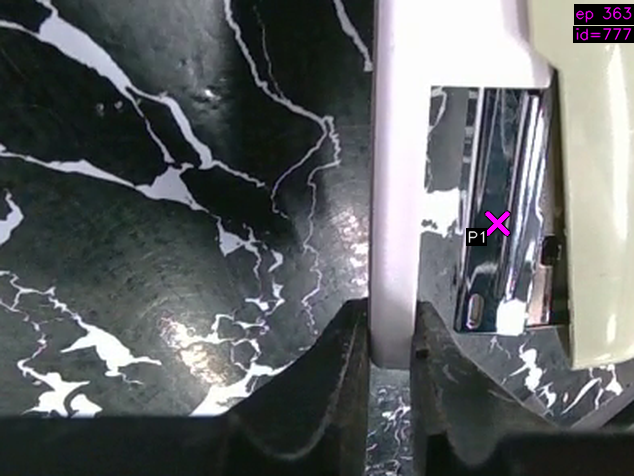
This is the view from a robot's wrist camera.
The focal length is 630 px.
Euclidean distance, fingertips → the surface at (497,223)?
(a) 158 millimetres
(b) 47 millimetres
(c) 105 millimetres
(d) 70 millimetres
b

